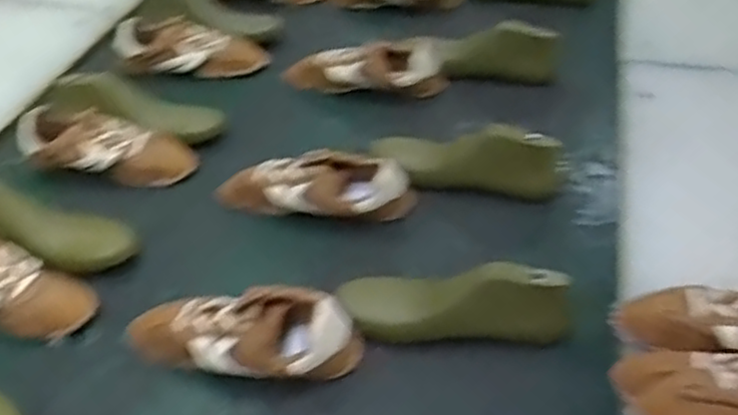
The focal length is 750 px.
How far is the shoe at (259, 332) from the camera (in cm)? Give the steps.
Opposite edges: (126, 329), (361, 335)
Real size across the view ≈ 23.6 cm
Size in the image = sqrt((361 - 126)^2 + (335 - 329)^2) = 235 px
Depth = focal length * real size / size in the image = 750 * 23.6 / 235 = 75.3 cm
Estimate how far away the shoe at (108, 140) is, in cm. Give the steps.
Opposite edges: (17, 127), (198, 164)
Real size across the view ≈ 24.7 cm
Size in the image = sqrt((198 - 17)^2 + (164 - 127)^2) = 185 px
Depth = focal length * real size / size in the image = 750 * 24.7 / 185 = 100.1 cm
